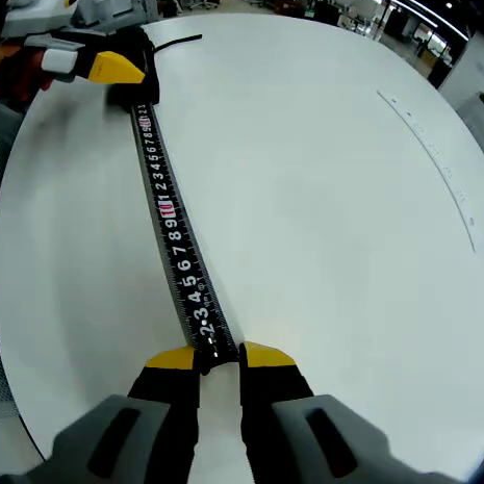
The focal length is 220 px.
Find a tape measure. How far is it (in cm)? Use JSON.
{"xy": [196, 302], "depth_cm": 11.7}
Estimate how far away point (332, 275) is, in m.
0.14
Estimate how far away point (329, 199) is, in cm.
15.9
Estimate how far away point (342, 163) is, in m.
0.17
